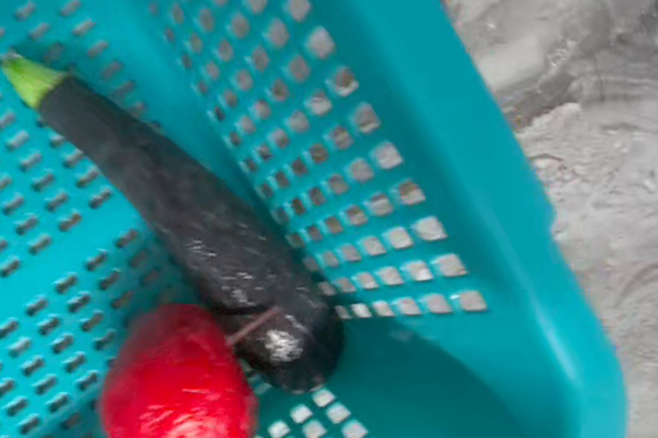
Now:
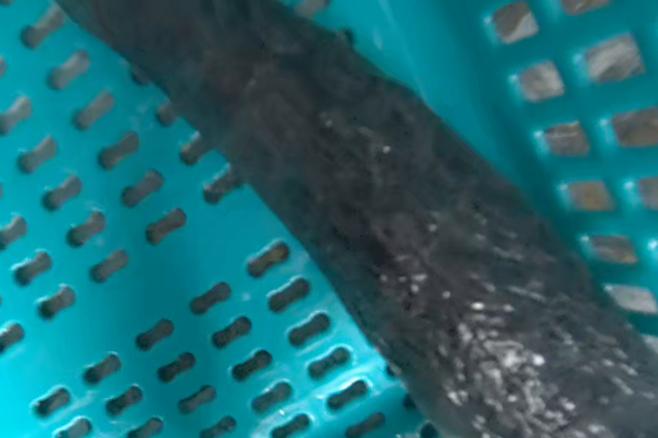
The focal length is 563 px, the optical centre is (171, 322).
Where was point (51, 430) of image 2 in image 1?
[6, 346]
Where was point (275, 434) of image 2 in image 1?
hidden
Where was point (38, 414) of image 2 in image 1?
out of view
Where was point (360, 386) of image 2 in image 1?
hidden
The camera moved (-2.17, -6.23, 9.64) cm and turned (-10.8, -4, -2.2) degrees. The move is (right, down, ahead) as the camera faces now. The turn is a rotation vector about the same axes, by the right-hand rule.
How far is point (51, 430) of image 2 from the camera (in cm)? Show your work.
In image 1: (6, 346)
Lens distortion: small, but non-square pixels can throw off triangulation
Depth by eye ≈ 14.0 cm
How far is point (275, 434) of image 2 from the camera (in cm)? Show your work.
In image 1: hidden, so can't triangulate
Depth by eye ≈ 13.7 cm
